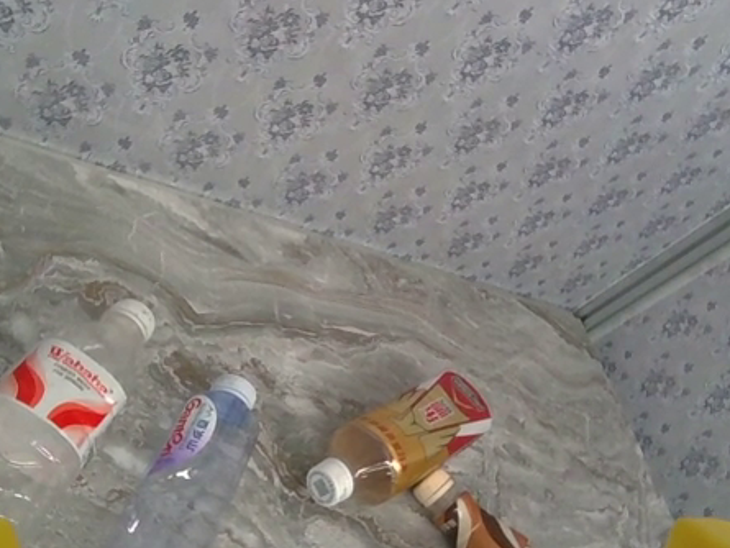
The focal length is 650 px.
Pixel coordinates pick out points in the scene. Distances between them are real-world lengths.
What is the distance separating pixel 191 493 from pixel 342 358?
234 mm

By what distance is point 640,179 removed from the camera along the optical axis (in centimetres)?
75.7

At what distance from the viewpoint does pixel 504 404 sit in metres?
0.696

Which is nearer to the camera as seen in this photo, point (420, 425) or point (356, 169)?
point (420, 425)

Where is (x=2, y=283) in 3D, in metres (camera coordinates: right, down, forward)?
(-0.241, 0.006, 0.415)

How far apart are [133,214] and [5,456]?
0.260 m

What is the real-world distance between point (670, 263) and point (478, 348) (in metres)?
0.349

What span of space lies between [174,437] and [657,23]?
0.524 meters

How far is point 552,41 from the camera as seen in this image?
0.569m

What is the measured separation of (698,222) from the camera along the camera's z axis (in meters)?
0.860

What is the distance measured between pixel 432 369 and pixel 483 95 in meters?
0.266

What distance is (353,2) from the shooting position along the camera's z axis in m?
0.493

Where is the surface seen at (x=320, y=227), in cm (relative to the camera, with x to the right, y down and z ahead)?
(-4.8, -4.9, 69.1)

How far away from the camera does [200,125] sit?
54.9 centimetres

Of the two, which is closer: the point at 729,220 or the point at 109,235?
the point at 109,235

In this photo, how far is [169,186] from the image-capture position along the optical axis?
0.578 meters

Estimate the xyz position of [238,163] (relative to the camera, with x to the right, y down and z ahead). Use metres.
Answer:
(-0.116, -0.101, 0.593)

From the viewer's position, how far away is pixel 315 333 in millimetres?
577

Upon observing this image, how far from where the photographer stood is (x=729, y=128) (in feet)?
2.362

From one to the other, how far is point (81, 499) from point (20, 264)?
0.169 m

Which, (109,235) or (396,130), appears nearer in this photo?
(109,235)

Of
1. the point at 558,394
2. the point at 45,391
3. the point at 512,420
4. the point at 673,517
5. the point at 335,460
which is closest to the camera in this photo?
the point at 45,391

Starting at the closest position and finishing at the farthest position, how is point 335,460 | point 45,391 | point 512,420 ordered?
1. point 45,391
2. point 335,460
3. point 512,420
